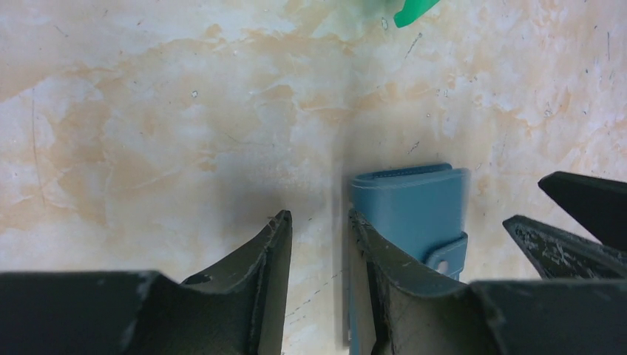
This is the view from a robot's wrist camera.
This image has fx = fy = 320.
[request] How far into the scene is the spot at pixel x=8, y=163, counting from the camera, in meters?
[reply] ~0.104 m
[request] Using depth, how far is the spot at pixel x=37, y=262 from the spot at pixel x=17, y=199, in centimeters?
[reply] ~2.3 cm
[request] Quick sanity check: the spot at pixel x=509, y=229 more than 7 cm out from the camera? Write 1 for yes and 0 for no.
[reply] 1
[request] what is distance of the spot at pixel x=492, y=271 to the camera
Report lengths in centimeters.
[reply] ~24.1 cm
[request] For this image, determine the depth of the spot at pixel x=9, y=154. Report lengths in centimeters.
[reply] ~10.3 cm
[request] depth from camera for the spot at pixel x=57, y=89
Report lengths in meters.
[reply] ~0.107 m
